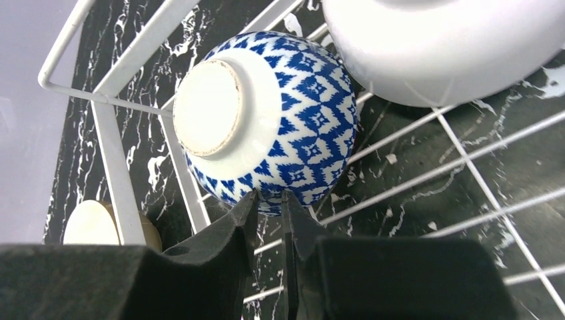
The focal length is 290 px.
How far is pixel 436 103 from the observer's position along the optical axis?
0.133m

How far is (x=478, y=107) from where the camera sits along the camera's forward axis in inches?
6.57

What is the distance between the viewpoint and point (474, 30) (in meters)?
0.100

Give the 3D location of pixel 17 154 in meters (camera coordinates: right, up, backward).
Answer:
(-0.419, 0.014, -0.451)

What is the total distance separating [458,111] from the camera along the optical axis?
17.3 cm

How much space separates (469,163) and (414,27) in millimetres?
101

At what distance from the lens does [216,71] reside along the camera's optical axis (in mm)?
136

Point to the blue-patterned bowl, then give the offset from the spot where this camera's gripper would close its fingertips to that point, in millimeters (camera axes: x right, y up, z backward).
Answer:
(293, 120), offset (13, 37, 20)

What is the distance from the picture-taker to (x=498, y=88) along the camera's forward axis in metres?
0.122

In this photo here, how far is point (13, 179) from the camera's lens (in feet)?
1.504

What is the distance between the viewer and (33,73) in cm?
43.2

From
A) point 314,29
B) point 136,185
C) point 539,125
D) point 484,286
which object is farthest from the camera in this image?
point 136,185

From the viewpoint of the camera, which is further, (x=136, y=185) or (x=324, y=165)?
(x=136, y=185)

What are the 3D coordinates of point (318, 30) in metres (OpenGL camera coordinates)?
(0.028, 0.103, -0.224)

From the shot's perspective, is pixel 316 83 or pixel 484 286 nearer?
pixel 484 286

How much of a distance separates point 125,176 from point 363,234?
16.2 centimetres

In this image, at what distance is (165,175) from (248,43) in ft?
0.720

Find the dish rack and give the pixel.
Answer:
[117,173]

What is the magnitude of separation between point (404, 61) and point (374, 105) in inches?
3.41
